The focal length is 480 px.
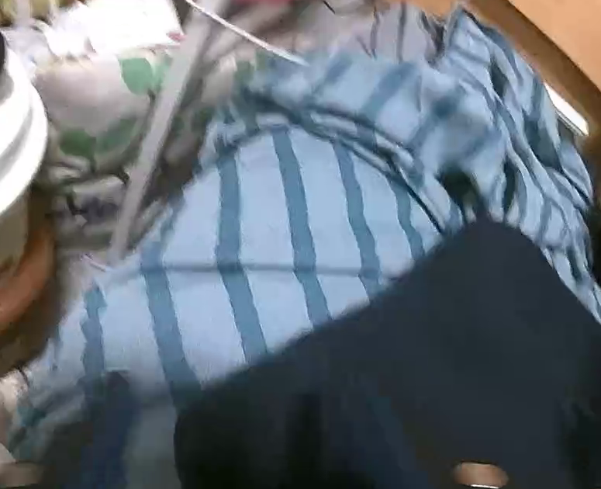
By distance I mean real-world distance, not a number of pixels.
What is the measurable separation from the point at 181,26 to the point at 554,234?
1.428ft

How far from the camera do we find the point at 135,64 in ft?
1.282

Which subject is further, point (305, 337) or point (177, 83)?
point (177, 83)

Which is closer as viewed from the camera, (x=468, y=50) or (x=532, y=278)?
(x=532, y=278)

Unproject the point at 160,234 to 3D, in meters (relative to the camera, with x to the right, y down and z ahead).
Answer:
(-0.088, -0.007, 0.292)

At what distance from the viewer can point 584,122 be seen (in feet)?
1.808

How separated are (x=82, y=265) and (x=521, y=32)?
678 millimetres

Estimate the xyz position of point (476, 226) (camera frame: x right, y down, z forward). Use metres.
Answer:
(0.118, -0.012, 0.304)

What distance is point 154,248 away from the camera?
276 mm

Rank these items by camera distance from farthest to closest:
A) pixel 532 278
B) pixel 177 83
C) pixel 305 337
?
1. pixel 177 83
2. pixel 532 278
3. pixel 305 337

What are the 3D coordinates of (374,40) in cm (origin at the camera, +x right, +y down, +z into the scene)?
(8.0, -21.1, 46.3)

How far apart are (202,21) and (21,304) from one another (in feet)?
0.944

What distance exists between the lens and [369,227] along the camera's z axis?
12.61 inches

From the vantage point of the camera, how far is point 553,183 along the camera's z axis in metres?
0.426

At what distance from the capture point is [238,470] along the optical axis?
0.155 metres

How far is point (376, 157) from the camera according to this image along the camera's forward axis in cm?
35.4

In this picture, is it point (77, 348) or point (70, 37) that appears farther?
point (70, 37)

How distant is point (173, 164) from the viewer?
53.9 cm

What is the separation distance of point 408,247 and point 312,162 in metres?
0.090

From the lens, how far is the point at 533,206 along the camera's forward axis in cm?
35.9

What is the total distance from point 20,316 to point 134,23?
301 millimetres

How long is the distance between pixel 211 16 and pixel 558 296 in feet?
1.083

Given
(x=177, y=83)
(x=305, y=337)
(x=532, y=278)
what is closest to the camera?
(x=305, y=337)
